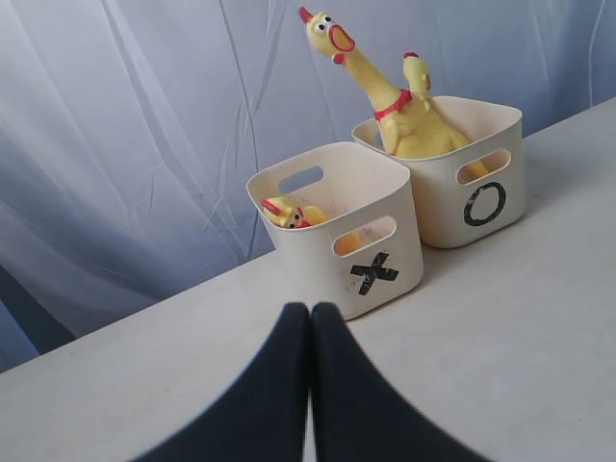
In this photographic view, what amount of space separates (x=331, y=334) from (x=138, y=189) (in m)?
0.819

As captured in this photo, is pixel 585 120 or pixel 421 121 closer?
pixel 421 121

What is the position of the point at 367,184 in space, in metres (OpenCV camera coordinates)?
(0.091, -0.037, 0.711)

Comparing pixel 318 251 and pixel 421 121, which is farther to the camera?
pixel 421 121

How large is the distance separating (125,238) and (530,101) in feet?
2.897

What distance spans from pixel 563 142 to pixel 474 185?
346mm

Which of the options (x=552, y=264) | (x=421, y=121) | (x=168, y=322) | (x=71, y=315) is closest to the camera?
(x=552, y=264)

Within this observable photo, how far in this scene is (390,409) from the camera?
72 mm

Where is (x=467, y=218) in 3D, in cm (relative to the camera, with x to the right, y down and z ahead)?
(20.7, 1.3, 61.4)

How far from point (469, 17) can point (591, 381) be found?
0.719 meters

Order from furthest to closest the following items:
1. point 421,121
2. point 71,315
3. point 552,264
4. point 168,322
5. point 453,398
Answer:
point 71,315
point 168,322
point 421,121
point 552,264
point 453,398

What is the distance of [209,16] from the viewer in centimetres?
77.6

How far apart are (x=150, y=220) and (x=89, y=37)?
0.326m

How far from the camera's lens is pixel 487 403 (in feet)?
1.395

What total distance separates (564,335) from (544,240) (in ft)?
0.565

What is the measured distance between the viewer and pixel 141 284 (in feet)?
3.138

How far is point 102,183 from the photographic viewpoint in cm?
83.6

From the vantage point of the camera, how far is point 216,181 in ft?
2.898

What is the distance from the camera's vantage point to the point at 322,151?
2.449 ft

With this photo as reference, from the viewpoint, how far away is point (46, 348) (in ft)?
3.413

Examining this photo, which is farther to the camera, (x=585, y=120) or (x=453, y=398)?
(x=585, y=120)

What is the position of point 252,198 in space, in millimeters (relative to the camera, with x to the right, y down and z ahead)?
(-73, -14, 639)

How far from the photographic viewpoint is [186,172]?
2.828 feet
